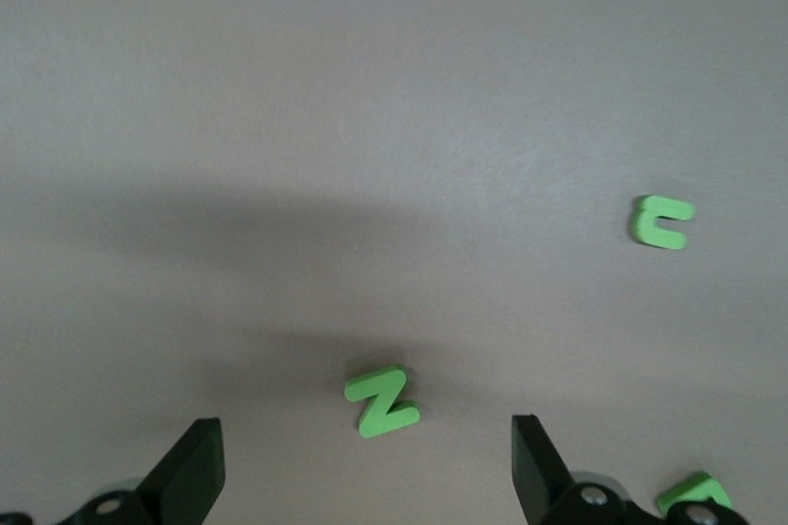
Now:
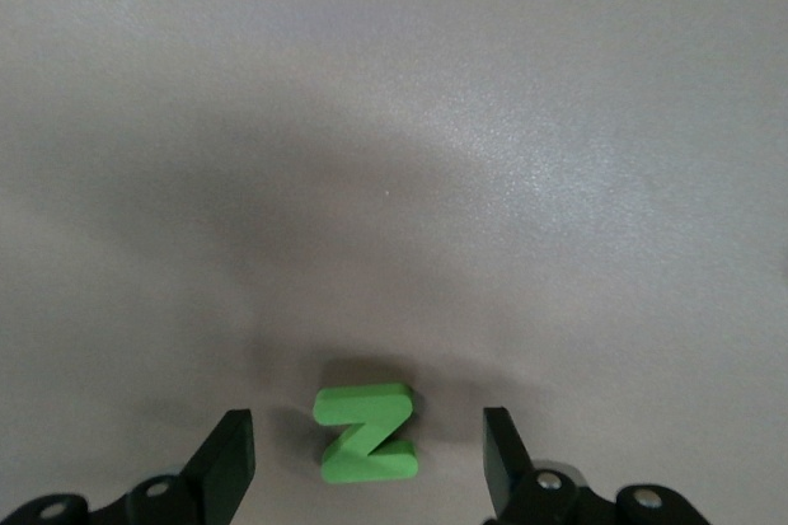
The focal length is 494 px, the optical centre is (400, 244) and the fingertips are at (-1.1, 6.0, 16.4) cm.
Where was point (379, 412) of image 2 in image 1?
[387, 384]
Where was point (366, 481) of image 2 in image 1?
[389, 431]
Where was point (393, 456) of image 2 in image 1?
[402, 411]
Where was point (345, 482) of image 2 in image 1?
[375, 435]
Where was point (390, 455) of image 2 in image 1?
[400, 411]
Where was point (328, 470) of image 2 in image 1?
[364, 430]
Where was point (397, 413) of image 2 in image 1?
[397, 383]
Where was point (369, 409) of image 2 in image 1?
[380, 384]
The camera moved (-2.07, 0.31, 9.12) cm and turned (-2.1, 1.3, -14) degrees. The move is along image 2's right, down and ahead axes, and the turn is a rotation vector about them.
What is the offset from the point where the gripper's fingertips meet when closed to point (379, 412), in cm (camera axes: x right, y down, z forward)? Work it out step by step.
Same point in image 1: (387, 384)
Lens distortion: small
Corrected for the turn = (387, 384) rotated by (2.1, -1.3, 14) degrees = (345, 356)
Shift in y = 356 − 412 = -56 px
Pixels from centre = 356 − 244 = 112 px
Depth = (focal length × move down − pixels from centre × move ahead) / shift = (494 × 0.31 − 112 × 9.12) / (-56) = (153.14 − 1021.44) / (-56) = -868.3 / (-56) = 15.5 cm
Right of the camera = (x − centre x) × depth / focal length = (379 − 400) × 15.5 / 494 = -0.7 cm
Down from the camera = (y − centre y) × depth / focal length = (412 − 244) × 15.5 / 494 = 5.3 cm
From the fingertips = (right, down, depth) − fingertips = (-0.7, 5.3, 15.5) − (-1.1, 6.0, 16.4) = (0.4, -0.7, -0.9) cm
If I closed now, would that point be between the fingertips? yes
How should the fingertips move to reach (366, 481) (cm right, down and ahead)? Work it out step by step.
Same point in image 1: (389, 431)
Lens distortion: small
Corrected for the turn = (389, 431) rotated by (2.1, -1.3, 14) degrees = (336, 402)
Shift in y = 402 − 481 = -79 px
Pixels from centre = 402 − 244 = 158 px
Depth = (focal length × move down − pixels from centre × move ahead) / shift = (494 × 0.31 − 158 × 9.12) / (-79) = (153.14 − 1440.96) / (-79) = -1287.82 / (-79) = 16.3 cm
Right of the camera = (x − centre x) × depth / focal length = (366 − 400) × 16.3 / 494 = -1.1 cm
Down from the camera = (y − centre y) × depth / focal length = (481 − 244) × 16.3 / 494 = 7.8 cm
From the fingertips = (right, down, depth) − fingertips = (-1.1, 7.8, 16.3) − (-1.1, 6.0, 16.4) = (0.0, 1.8, -0.1) cm
If I closed now, would that point be between the fingertips? no
